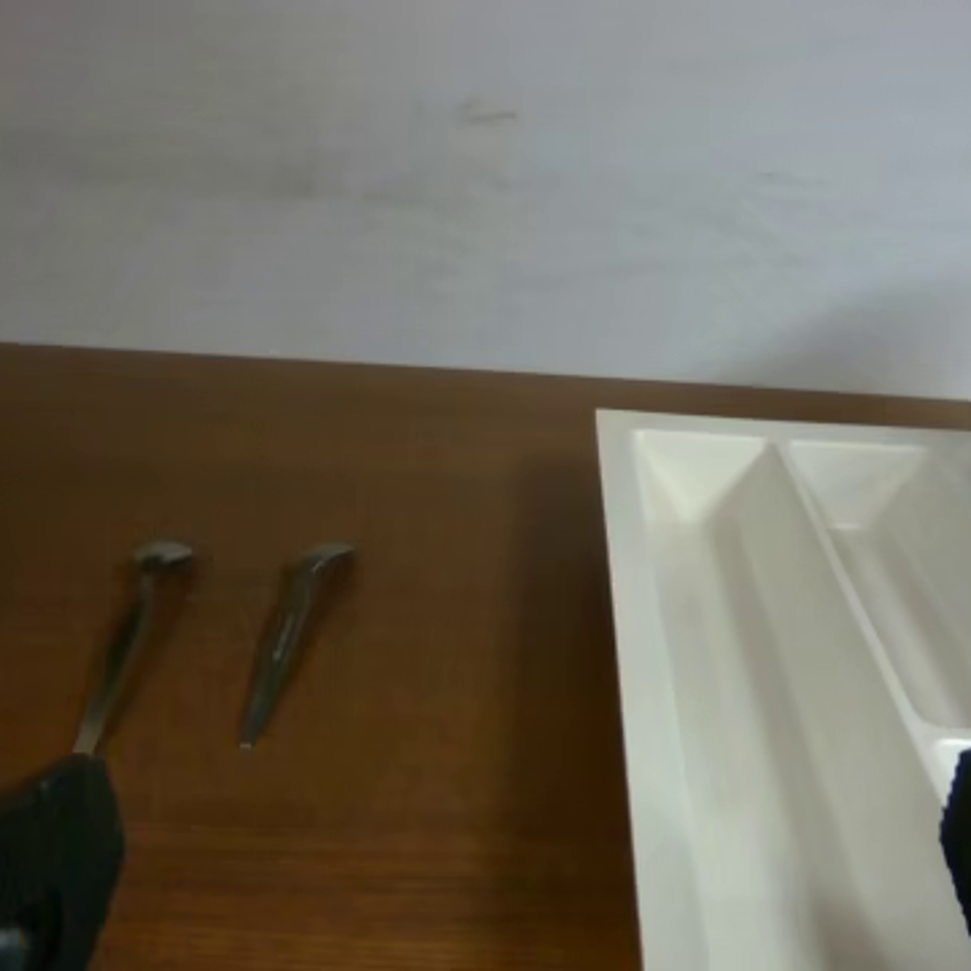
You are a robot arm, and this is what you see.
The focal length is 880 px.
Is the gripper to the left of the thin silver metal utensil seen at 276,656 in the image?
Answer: No.
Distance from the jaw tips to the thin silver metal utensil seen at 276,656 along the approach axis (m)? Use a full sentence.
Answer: Depth-wise, along the approach, the thin silver metal utensil seen at 276,656 lies in front of the fingers by 0.22 m.
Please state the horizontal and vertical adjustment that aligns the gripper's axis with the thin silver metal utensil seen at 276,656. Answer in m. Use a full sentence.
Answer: The sideways and vertical offset from the gripper's axis to the thin silver metal utensil seen at 276,656 is 0.11 m to the left and 0.15 m down.
